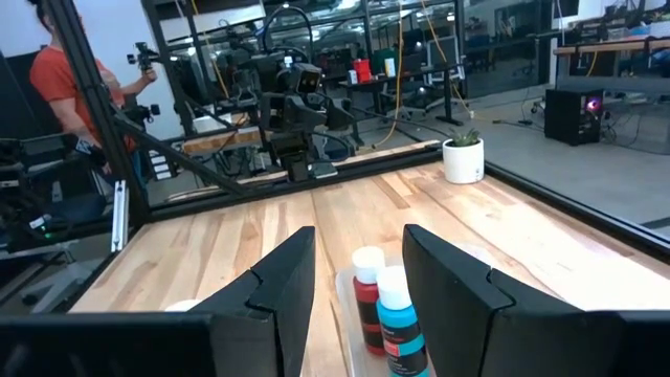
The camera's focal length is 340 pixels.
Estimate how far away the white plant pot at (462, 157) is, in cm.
62.0
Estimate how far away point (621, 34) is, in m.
3.02
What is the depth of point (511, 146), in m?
3.42
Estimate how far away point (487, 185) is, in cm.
63.5
